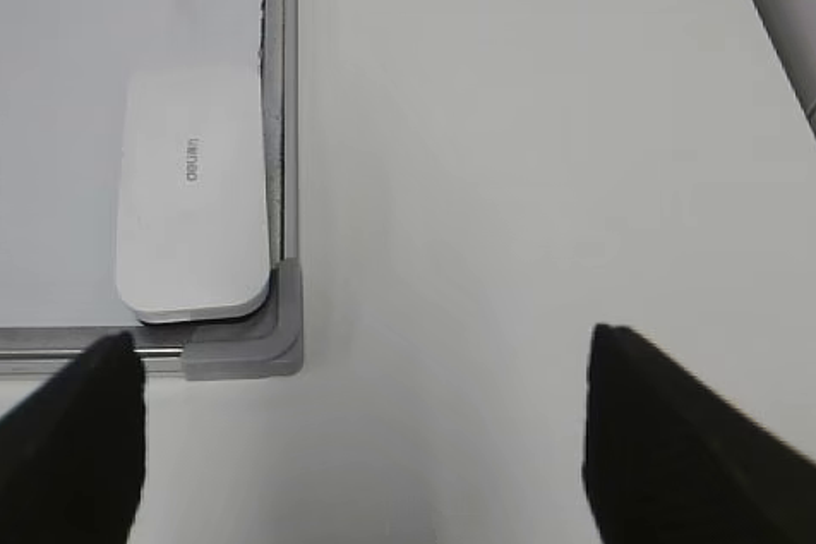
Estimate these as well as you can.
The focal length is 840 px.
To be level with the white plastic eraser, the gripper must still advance twenty-three centimetres.
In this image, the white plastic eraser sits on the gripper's left.
